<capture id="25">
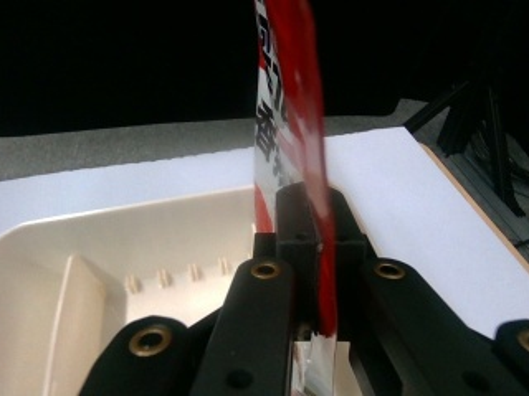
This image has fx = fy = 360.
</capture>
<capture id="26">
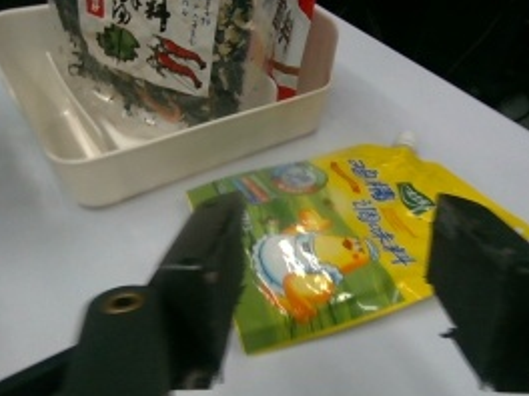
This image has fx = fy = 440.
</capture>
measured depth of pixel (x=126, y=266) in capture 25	28.1 cm.
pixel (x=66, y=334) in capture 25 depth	22.6 cm.
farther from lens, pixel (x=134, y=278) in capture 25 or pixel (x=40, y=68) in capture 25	Pixel (x=40, y=68) in capture 25.
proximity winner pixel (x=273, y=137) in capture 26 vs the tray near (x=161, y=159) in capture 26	The tray near (x=161, y=159) in capture 26.
